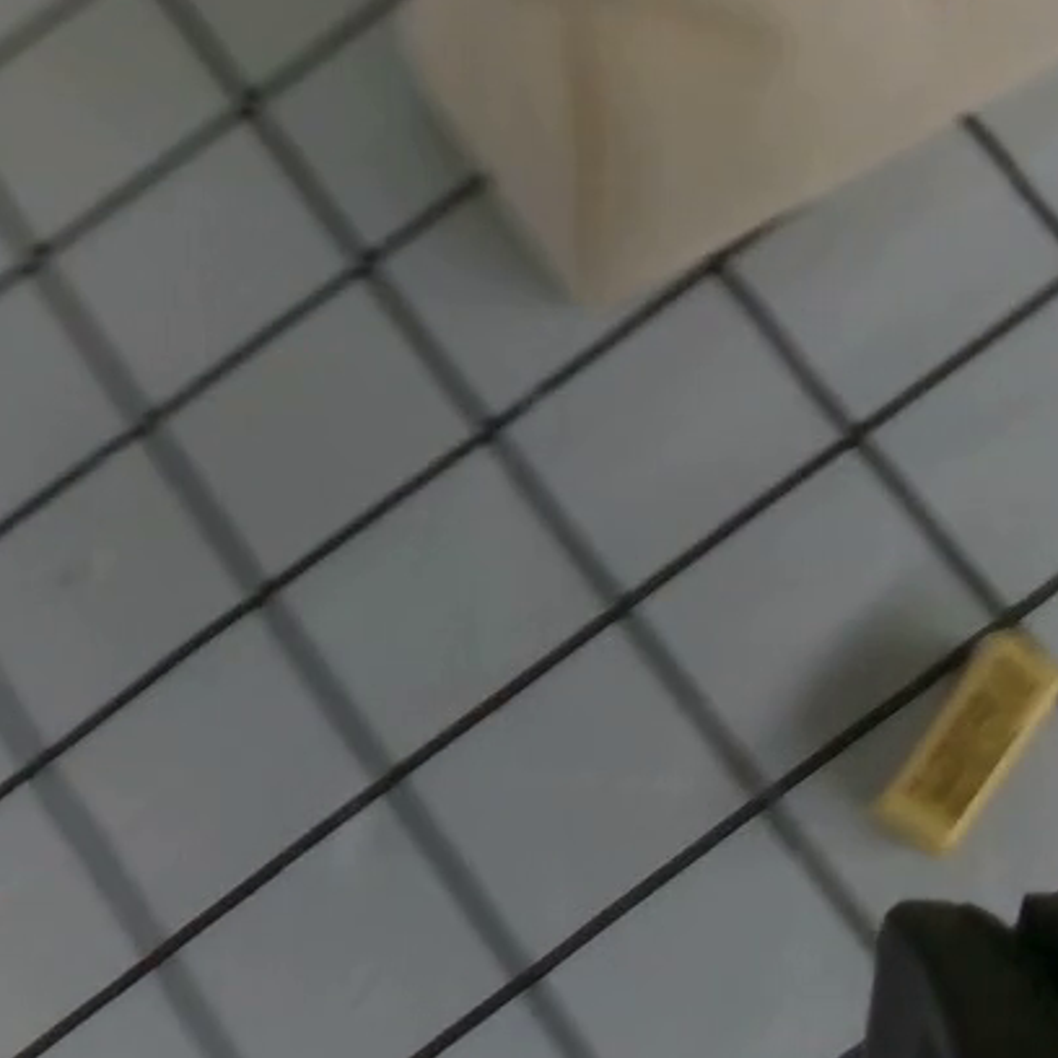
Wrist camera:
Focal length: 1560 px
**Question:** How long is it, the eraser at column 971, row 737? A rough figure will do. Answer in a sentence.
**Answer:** The physical length of the eraser at column 971, row 737 comes to roughly 39 millimeters.

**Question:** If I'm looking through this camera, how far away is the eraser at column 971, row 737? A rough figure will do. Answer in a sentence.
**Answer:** As far as I can tell, the eraser at column 971, row 737 is 258 millimeters from the camera.

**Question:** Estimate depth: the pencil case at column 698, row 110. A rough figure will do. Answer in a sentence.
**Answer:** The pencil case at column 698, row 110 appears at a camera distance of 253 millimeters.

